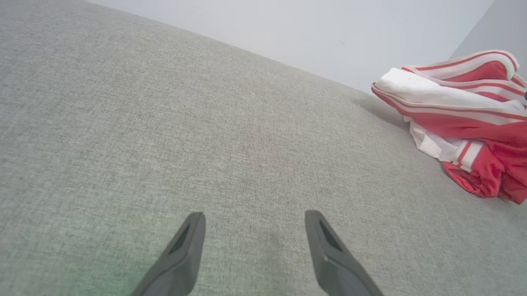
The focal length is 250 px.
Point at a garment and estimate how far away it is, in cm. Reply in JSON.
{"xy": [457, 96], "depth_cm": 24.4}
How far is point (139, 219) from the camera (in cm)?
12.5
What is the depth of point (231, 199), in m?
0.148
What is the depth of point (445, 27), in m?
0.524
